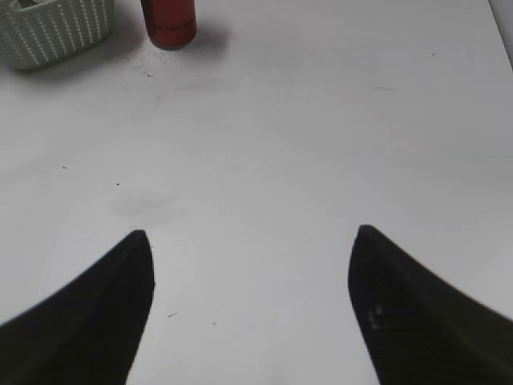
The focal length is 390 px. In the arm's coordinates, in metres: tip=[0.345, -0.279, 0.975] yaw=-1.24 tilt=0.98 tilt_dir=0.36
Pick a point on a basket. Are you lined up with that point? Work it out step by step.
Basket: pixel (42, 34)
Where the gripper would land if lowered vertically: (259, 352)
Gap right in the image ≈ -0.200 m
Gap up in the image ≈ 0.272 m
Image right, in the arm's axes = (cos(yaw), sin(yaw)) = (cos(-1.24), sin(-1.24)) = (0.325, -0.946)
Image up, in the arm's axes = (-sin(yaw), cos(yaw)) = (0.946, 0.325)
Move = gap right × image right + gap up × image up = -0.200 × (0.325, -0.946) + 0.272 × (0.946, 0.325) = (0.192, 0.278) m
Target = tip + move = (0.345, -0.279) + (0.192, 0.278) = (0.537, -0.001) m
Distance to move = √(0.192² + 0.278²) = 0.338 m
Lined up (within 0.02 m)? 0.338 ≥ 0.02, so no
